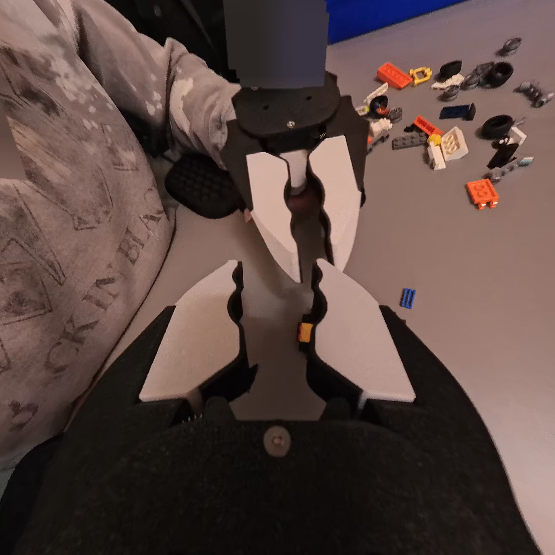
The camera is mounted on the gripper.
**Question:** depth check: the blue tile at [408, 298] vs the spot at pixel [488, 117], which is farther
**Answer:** spot at pixel [488, 117]

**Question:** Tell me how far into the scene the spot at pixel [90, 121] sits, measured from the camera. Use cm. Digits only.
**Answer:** 24.6

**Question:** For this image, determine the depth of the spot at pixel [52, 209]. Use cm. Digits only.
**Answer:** 21.0

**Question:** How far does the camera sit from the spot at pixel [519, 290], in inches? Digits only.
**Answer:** 6.6

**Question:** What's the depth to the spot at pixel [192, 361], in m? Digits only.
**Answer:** 0.070

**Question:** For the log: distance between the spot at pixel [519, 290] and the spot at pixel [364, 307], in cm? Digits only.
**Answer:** 15.9

